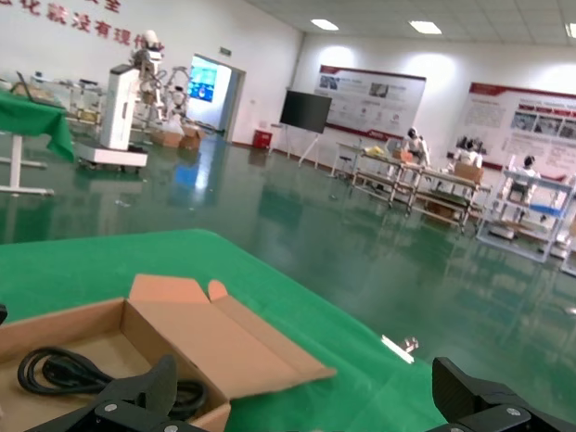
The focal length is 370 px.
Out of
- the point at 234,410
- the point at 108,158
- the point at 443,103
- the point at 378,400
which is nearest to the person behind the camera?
the point at 234,410

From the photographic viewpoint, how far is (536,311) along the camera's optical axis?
8.567 feet

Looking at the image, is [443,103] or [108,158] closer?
[108,158]

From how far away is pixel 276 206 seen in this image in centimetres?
406.3

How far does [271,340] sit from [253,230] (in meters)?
2.683

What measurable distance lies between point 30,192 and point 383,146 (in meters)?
4.772

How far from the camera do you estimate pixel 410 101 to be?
568.1 centimetres

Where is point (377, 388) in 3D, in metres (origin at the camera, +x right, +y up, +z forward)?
(0.134, -0.260, 0.540)

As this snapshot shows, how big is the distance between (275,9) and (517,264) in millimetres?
5631

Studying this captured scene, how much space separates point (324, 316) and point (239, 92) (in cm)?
683.7

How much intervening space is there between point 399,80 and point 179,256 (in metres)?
5.890

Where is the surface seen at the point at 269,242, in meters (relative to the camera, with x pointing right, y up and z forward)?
(-0.155, -0.222, 3.066)

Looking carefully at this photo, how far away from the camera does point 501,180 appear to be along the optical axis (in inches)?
164.63

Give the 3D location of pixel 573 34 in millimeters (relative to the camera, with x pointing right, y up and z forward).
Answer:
(3361, 2134, 4190)

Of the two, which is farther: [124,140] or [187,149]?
[187,149]

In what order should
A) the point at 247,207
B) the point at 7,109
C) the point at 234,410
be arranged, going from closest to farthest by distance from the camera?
the point at 234,410, the point at 7,109, the point at 247,207

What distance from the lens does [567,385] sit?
1857 mm

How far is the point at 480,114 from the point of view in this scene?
499.3 cm

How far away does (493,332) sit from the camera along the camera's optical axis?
87.75 inches

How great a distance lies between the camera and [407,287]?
2644mm

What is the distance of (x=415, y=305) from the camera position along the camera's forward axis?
2.399m

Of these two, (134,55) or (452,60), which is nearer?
(134,55)

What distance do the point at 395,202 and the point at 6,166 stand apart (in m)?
4.721
